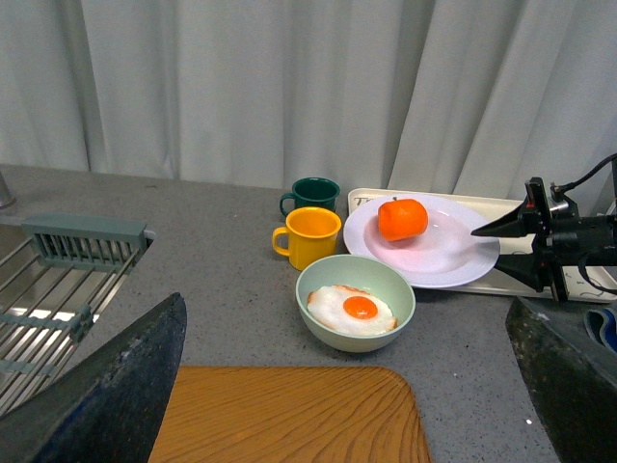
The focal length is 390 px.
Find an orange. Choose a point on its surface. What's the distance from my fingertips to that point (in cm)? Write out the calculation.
Where the fingertips would meet: pixel (346, 307), depth ~ 10.2 cm
Orange: pixel (403, 217), depth ~ 56.3 cm
Ahead = object depth - fingertip depth = 56.3 - 10.2 = 46.1 cm
Right of the fingertips ~ 13.0 cm
Down from the fingertips ~ -4.7 cm
Straight-line distance = sqrt(ahead**2 + right**2 + down**2) = sqrt(46.1**2 + 13.0**2 + (-4.7)**2) = 48.1 cm
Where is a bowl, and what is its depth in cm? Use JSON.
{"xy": [367, 274], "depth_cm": 49.1}
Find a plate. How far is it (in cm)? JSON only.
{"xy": [444, 258], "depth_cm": 59.3}
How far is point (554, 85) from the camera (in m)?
0.608
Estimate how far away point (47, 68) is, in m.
0.671
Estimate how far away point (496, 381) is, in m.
0.412
